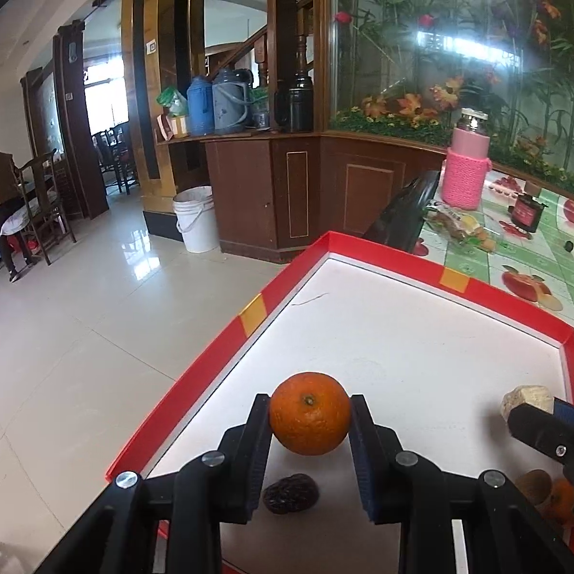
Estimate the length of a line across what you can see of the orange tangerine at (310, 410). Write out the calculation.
True size ≈ 3.3 cm
Edges: (310, 371), (310, 456)
Size in pixels = 456 − 371 = 85 px
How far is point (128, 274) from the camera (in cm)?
163.4
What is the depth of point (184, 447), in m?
0.146
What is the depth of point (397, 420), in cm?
16.6
